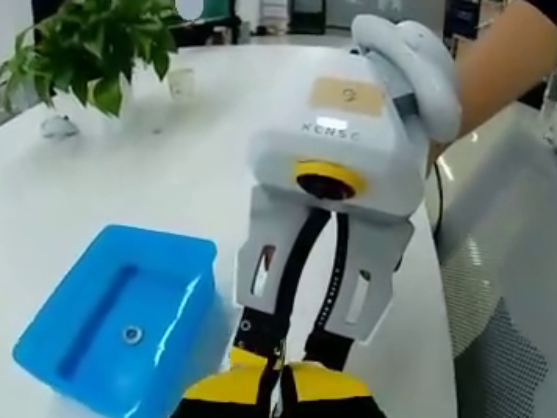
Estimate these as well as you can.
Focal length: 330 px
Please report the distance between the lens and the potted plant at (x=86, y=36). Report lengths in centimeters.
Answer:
The range from the camera to the potted plant at (x=86, y=36) is 42.5cm.
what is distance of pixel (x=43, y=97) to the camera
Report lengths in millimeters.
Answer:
The distance from the camera to pixel (x=43, y=97) is 514mm.
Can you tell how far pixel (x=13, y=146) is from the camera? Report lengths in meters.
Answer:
The depth of pixel (x=13, y=146) is 0.629m.
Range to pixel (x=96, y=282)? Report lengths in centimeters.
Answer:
From where the picture was taken, pixel (x=96, y=282) is about 27.1cm away.
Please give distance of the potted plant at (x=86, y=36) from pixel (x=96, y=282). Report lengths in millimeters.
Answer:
The distance separating the potted plant at (x=86, y=36) and pixel (x=96, y=282) is roughly 413mm.
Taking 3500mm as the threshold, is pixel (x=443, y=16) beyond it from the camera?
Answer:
Yes
